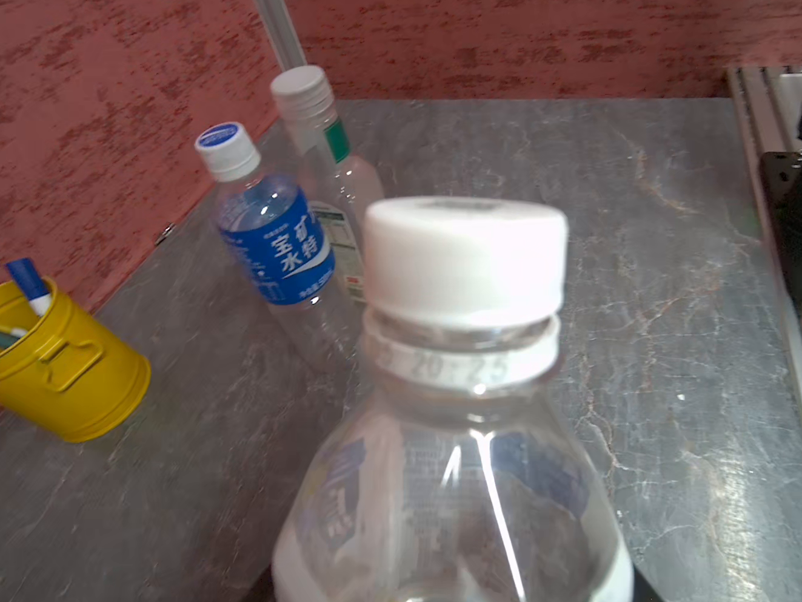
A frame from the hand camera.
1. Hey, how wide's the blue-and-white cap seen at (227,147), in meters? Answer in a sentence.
To fit around the blue-and-white cap seen at (227,147), the fingers should spread 0.03 meters.
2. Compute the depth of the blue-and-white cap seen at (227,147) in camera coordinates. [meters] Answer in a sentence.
The z-distance from the camera to the blue-and-white cap seen at (227,147) is 0.24 meters.
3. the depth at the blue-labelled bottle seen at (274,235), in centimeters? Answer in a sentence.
The blue-labelled bottle seen at (274,235) sits 27 centimeters from the camera.
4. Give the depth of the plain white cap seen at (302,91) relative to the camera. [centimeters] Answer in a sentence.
The plain white cap seen at (302,91) sits 28 centimeters from the camera.
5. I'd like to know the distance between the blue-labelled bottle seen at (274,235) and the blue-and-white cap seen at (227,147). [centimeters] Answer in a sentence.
The distance separating the blue-labelled bottle seen at (274,235) and the blue-and-white cap seen at (227,147) is roughly 6 centimeters.
